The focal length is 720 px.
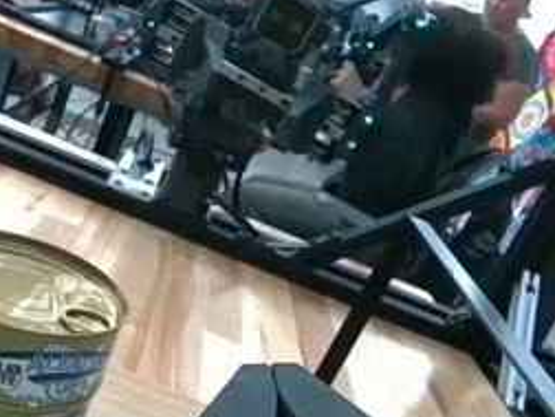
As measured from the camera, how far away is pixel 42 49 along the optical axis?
182.1 cm

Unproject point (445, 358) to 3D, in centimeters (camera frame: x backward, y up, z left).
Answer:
(-77.6, -16.3, -18.0)

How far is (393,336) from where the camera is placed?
77.0 cm

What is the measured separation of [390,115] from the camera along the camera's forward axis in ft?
6.800

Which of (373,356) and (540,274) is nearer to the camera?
(373,356)

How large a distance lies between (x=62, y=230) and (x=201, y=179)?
0.591 feet

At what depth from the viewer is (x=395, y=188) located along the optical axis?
2052 millimetres

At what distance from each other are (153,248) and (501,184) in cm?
37.3

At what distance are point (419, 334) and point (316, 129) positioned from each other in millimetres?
318

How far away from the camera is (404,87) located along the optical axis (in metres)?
2.099

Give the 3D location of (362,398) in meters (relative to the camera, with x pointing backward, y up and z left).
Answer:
(-0.583, -0.156, -0.069)

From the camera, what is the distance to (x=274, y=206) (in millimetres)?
2028

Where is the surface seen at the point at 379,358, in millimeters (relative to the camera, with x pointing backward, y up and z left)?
(-687, -145, -97)

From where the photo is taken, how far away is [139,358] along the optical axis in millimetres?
480

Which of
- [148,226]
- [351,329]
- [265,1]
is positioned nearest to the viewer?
[351,329]

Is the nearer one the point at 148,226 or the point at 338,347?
the point at 338,347

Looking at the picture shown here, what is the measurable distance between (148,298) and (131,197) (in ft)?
0.688

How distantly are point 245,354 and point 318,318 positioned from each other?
0.551 ft

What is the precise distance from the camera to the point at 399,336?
0.782 m

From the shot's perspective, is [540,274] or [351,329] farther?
[540,274]

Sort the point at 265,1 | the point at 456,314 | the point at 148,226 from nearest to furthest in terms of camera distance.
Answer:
the point at 265,1, the point at 148,226, the point at 456,314

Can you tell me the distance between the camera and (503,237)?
0.842 metres

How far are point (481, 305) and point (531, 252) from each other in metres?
0.594
